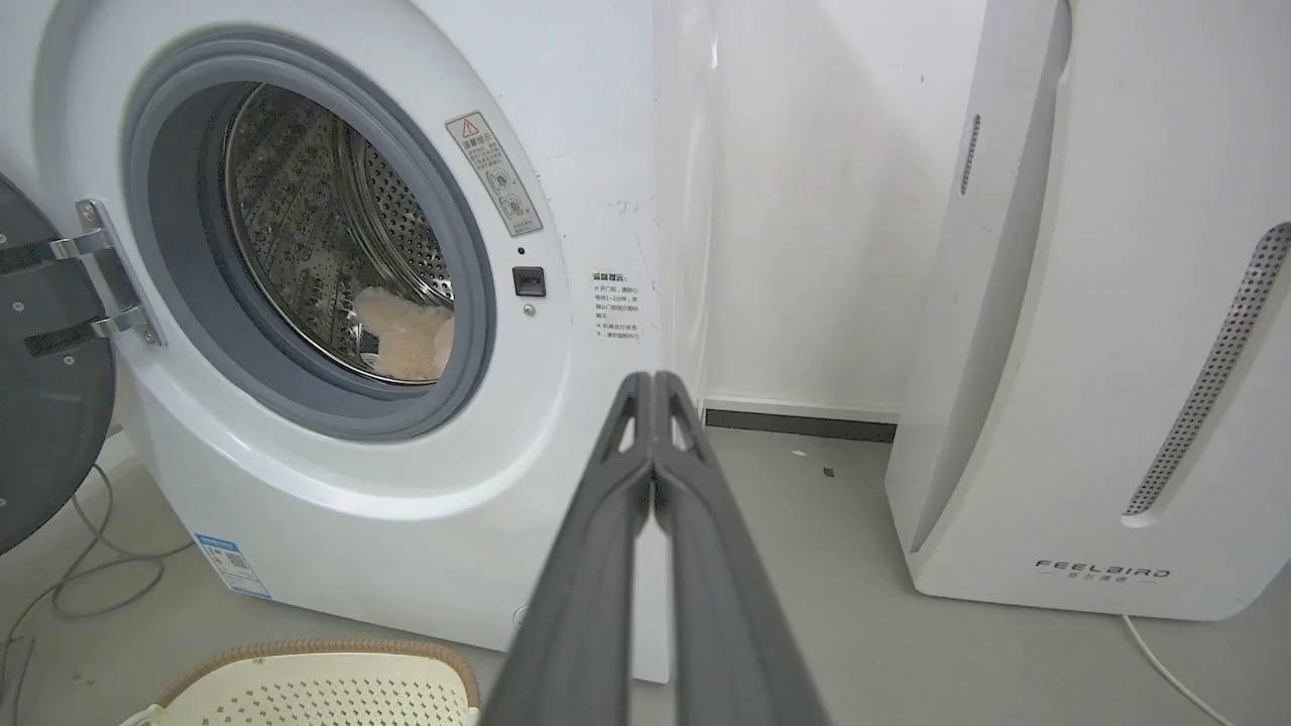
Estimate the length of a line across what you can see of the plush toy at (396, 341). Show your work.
Real size ≈ 9.4 cm
Endpoints: (386, 375), (410, 302)
Apparent size = √((410 − 386)² + (375 − 302)²) = 77 px
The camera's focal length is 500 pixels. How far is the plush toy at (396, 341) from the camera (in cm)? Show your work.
Depth = focal length × real size ÷ apparent size = 500 × 9.4 ÷ 77 = 61.0 cm
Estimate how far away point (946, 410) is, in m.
0.554
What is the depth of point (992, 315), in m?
0.478
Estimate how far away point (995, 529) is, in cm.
55.3
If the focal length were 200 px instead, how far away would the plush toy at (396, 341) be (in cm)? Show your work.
Depth = focal length × real size ÷ apparent size = 200 × 9.4 ÷ 77 = 24.4 cm
